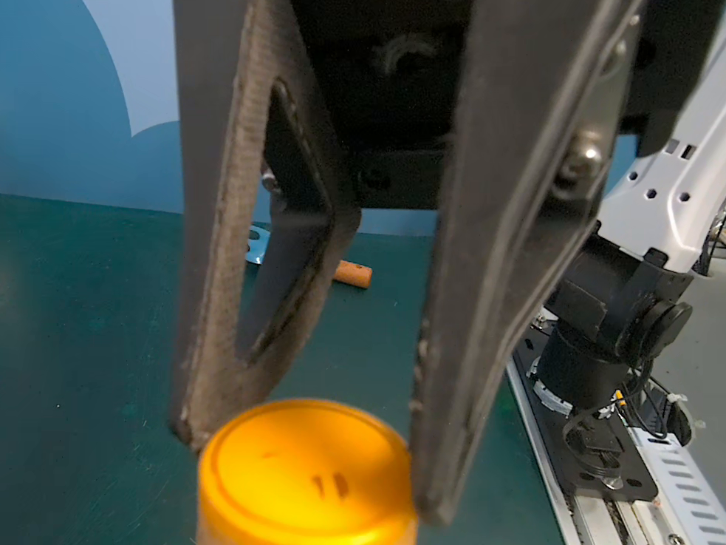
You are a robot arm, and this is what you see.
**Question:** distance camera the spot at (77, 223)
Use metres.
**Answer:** ~0.567 metres.

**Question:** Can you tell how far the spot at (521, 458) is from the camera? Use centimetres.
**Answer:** ~41.6 centimetres.

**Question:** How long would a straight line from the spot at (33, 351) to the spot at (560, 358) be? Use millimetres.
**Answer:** ~446 millimetres.

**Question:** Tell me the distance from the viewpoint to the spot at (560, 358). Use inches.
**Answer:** ~16.9 inches.

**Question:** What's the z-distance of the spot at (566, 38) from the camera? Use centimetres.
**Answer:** ~6.9 centimetres.

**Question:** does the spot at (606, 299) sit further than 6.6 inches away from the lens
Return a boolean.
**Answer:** True

